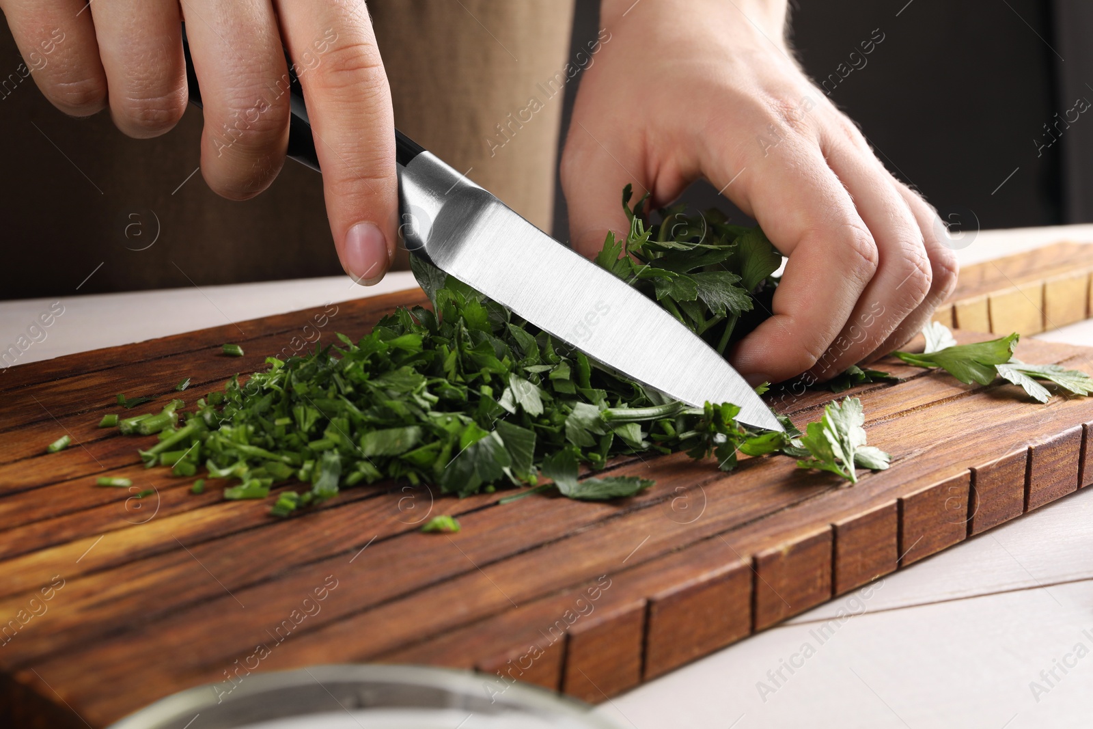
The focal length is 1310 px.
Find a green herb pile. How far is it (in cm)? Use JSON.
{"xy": [494, 391], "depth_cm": 28.7}
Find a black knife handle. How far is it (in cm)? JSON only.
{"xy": [298, 119], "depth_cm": 30.3}
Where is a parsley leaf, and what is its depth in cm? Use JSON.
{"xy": [967, 359], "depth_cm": 34.2}
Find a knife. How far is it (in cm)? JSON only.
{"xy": [541, 275], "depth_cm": 30.1}
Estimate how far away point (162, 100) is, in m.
0.307
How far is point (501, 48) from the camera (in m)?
0.489
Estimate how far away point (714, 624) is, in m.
0.241
